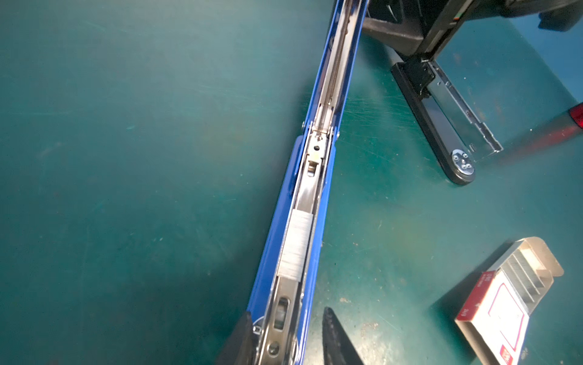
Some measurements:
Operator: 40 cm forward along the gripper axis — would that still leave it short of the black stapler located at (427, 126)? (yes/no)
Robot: No
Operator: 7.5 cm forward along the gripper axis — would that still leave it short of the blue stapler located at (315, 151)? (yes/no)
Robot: No
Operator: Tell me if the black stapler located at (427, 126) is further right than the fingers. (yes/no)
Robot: Yes
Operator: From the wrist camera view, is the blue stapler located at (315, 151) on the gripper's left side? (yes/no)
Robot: No
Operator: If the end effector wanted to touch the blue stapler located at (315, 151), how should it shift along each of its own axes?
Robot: Right: 1.7 cm; up: 5.6 cm; forward: 5.5 cm
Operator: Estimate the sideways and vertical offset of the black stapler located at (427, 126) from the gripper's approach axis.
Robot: Right: 15.2 cm; up: 5.2 cm
